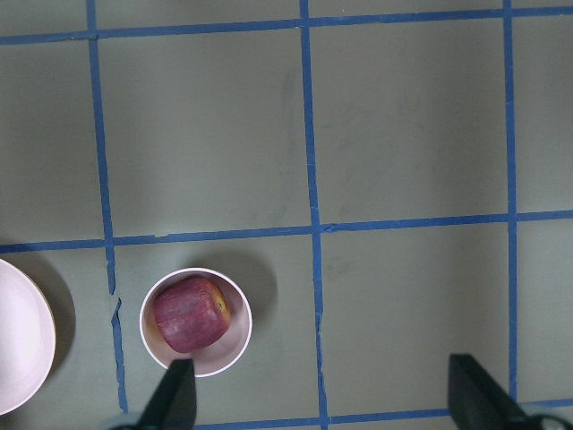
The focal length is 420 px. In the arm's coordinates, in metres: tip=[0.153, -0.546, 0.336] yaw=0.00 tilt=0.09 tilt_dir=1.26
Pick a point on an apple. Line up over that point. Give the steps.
Apple: pixel (192, 311)
Where the gripper would land: (293, 261)
Gap right in the image ≈ -0.109 m
Gap up in the image ≈ -0.043 m
Image right, in the arm's axes = (cos(yaw), sin(yaw)) = (cos(0.00), sin(0.00)) = (1.000, 0.000)
Image up, in the arm's axes = (-sin(yaw), cos(yaw)) = (0.000, 1.000)
Move = gap right × image right + gap up × image up = -0.109 × (1.000, 0.000) + (-0.043) × (0.000, 1.000) = (-0.109, -0.043) m
Goal = tip + move = (0.153, -0.546) + (-0.109, -0.043) = (0.044, -0.589) m
Distance to move = √((-0.109)² + (-0.043)²) = 0.117 m
Lined up before moving (within 0.02 m)? 0.117 ≥ 0.02, so no
